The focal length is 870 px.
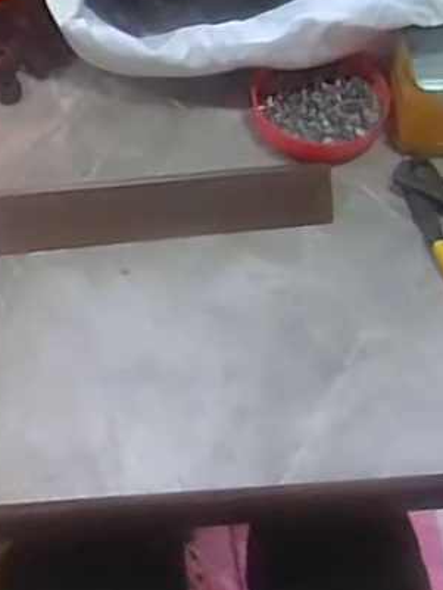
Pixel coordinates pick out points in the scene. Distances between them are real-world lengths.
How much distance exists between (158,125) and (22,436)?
242mm

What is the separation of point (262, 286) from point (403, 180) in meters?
0.125

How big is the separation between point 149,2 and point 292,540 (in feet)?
1.396

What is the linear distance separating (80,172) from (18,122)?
0.202 feet

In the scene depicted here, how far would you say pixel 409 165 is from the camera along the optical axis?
22.82 inches

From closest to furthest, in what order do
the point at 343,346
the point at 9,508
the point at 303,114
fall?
the point at 9,508, the point at 343,346, the point at 303,114

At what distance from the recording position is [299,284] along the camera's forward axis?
1.766 feet

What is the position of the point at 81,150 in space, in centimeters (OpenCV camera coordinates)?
(-9.6, -9.8, 59.3)

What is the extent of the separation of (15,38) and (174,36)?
5.05 inches

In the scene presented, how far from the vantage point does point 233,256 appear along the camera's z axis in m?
0.553

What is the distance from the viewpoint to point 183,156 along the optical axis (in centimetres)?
58.9

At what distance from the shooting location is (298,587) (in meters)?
0.702

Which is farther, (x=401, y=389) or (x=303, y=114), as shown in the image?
(x=303, y=114)

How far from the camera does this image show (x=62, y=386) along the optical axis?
496 mm

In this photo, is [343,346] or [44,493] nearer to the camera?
[44,493]

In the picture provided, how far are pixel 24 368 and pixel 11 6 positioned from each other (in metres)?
0.299

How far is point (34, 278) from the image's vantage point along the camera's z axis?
53.3cm

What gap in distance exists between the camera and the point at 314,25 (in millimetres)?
555

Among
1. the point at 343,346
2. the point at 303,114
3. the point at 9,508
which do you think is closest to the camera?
the point at 9,508

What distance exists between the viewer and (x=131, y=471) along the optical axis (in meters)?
0.471

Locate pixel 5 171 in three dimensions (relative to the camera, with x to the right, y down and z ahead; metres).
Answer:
(-0.144, -0.082, 0.580)

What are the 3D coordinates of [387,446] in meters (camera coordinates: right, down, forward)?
(0.093, 0.084, 0.488)
